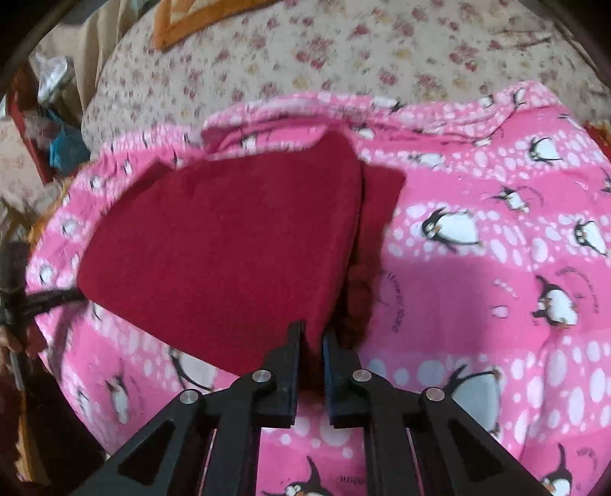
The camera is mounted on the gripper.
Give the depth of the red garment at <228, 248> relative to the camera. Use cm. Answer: approx. 18.3 centimeters
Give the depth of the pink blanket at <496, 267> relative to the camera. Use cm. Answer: approx. 13.5 centimeters
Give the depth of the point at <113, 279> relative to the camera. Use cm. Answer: approx. 20.5 centimeters
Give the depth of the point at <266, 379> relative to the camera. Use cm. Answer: approx. 7.4 centimeters
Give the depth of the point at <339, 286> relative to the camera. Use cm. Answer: approx. 13.6 centimeters
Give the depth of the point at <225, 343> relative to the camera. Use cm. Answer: approx. 14.2 centimeters
